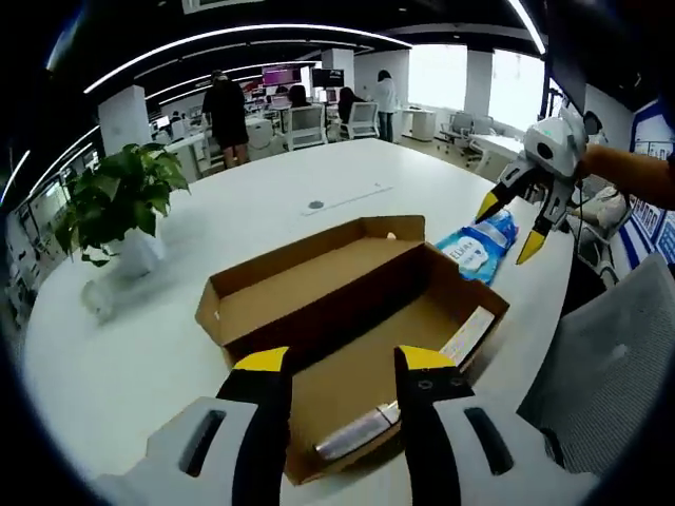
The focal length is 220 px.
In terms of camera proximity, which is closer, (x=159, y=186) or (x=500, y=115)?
(x=159, y=186)

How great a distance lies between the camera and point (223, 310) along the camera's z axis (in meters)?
0.27

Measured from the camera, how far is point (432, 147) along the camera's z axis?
406.8cm

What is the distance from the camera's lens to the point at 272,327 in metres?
0.21

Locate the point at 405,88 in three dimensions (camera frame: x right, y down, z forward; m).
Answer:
(1.561, -4.258, 4.528)

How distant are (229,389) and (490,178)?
322.2cm

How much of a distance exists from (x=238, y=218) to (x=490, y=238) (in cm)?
60.2

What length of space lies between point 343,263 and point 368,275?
0.07 meters

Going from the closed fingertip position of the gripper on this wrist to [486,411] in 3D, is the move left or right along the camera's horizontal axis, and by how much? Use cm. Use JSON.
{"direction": "right", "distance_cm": 4.9}

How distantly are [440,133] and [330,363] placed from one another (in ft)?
16.82

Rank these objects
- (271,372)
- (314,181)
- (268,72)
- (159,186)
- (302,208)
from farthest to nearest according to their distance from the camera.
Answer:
(268,72) → (314,181) → (302,208) → (159,186) → (271,372)

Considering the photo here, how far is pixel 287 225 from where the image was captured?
50.3 cm

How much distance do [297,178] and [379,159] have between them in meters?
0.36

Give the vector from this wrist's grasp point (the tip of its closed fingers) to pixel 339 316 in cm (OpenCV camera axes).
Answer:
(-0.6, 3.0, 14.1)

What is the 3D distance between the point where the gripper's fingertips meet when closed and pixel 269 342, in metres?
0.13

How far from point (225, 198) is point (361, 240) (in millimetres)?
501

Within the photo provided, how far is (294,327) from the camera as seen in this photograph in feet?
0.75

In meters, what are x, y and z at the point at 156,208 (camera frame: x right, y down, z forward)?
(-0.376, -0.086, 0.319)

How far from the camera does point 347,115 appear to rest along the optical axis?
2712 mm

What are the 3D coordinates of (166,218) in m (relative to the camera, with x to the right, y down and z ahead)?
(-0.610, -0.110, 0.571)

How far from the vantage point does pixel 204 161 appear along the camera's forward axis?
2.50 meters

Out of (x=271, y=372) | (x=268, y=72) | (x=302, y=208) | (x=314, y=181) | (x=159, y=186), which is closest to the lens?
(x=271, y=372)

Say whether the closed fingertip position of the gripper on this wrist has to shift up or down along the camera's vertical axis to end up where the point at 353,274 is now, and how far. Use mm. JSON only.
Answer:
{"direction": "up", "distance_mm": 22}

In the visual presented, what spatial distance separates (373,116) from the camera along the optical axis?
2723 millimetres

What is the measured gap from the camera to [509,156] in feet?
5.19

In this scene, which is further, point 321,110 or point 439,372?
point 321,110

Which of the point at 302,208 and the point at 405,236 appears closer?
the point at 405,236
